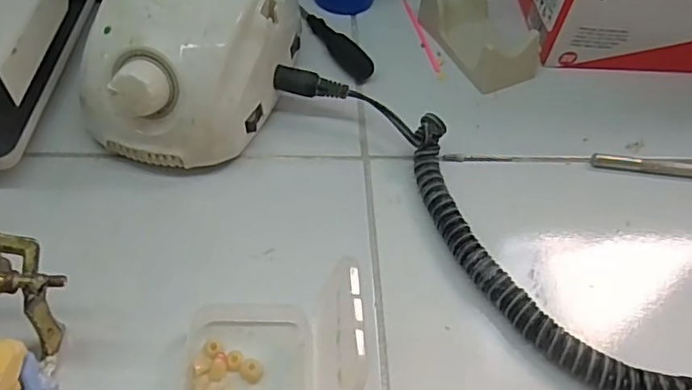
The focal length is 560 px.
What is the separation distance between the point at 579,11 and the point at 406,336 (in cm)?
35.1

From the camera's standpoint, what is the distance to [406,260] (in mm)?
309

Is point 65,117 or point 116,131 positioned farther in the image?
point 65,117

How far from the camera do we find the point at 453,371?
0.277 m

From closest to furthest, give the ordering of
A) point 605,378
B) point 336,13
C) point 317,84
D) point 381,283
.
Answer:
point 605,378, point 381,283, point 317,84, point 336,13

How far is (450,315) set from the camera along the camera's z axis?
0.291 metres

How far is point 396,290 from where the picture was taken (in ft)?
0.978

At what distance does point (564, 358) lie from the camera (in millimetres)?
272

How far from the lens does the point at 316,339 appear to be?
0.260 m

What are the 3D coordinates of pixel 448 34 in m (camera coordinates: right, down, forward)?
(0.076, -0.119, 0.413)

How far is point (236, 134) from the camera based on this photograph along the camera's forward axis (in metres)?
0.322

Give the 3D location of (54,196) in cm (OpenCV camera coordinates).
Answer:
(-17.1, 0.1, 32.4)

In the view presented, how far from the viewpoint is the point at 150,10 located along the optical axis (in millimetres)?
298

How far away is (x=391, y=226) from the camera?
0.322 meters

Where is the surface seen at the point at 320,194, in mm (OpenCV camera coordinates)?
(-15, -1, 333)

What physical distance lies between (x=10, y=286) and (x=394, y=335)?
17.4 centimetres

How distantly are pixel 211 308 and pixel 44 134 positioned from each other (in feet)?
0.531

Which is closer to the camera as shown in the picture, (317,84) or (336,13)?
(317,84)

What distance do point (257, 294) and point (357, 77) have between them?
17.1 cm

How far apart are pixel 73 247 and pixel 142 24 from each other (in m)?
0.128

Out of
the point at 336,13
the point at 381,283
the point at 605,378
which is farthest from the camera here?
the point at 336,13

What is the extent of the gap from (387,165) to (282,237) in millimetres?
81

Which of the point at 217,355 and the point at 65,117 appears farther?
the point at 65,117
